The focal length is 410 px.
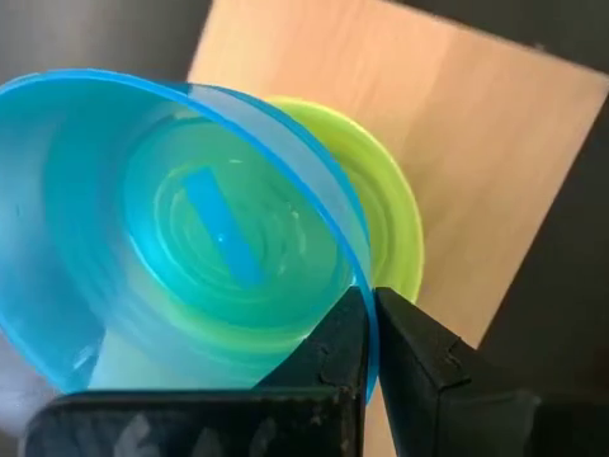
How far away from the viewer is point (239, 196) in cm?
13.7

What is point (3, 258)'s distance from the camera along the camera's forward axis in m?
0.134

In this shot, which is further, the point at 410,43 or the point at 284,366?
the point at 410,43

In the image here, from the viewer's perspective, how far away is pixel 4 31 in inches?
12.95

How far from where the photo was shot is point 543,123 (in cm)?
18.1

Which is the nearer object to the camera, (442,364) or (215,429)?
(215,429)

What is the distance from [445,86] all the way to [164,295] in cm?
15.5

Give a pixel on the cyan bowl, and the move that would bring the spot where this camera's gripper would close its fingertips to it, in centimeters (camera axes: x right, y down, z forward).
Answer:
(152, 241), offset (-7.1, -1.5, 4.1)

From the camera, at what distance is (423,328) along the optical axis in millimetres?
78

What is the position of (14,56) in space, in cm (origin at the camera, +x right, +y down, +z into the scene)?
(-22.0, -13.1, 32.8)

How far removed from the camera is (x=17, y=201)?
0.434 ft

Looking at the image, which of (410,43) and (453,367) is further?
(410,43)

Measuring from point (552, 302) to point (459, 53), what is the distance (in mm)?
148

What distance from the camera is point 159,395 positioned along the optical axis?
1.43 inches

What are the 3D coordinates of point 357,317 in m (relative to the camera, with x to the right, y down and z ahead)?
(0.011, 0.018, 0.084)

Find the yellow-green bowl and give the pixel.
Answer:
(387, 217)

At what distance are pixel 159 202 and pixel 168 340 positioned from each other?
4.9cm

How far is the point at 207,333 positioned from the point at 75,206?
62mm

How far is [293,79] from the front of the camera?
216 millimetres
